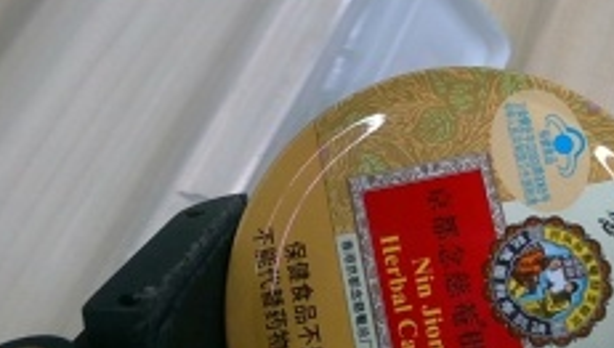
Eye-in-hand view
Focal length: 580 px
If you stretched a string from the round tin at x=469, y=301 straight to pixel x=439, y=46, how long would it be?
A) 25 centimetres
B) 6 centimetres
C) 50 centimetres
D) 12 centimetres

D)

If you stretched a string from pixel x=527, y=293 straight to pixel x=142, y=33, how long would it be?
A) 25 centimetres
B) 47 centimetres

A)

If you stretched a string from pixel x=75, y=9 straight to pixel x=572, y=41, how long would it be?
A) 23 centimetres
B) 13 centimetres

A)

